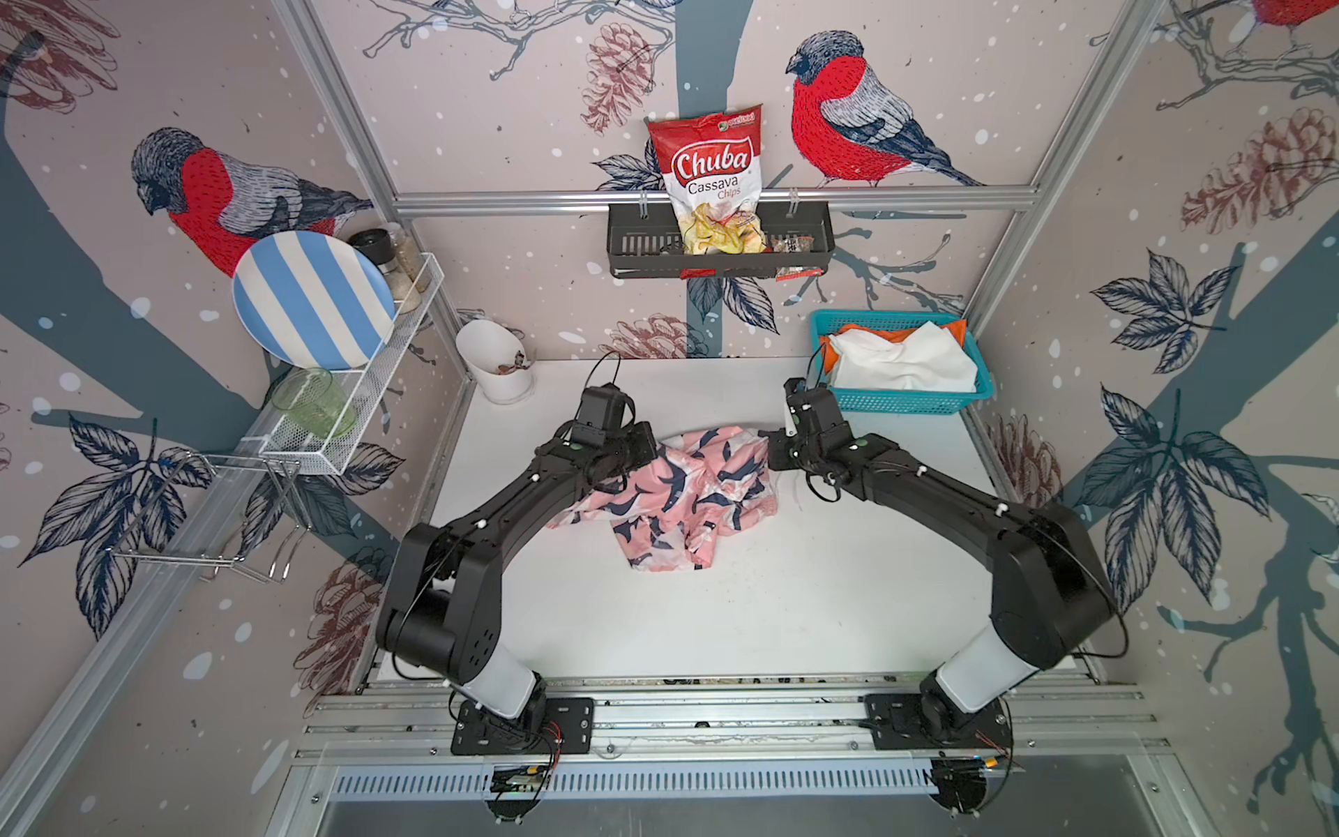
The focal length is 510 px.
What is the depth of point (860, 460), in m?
0.631
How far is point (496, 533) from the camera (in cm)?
49.2
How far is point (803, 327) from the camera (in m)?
1.229
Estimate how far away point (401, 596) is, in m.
0.460
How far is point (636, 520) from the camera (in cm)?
95.5
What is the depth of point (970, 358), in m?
1.081
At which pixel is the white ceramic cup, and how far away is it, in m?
(496, 356), 1.098 m
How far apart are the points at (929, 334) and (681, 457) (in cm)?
63.5
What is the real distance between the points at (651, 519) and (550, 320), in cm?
54.7
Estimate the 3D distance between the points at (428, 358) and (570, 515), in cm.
51.2
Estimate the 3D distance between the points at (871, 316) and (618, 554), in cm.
79.2
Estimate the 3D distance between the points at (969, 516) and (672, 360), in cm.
86.2
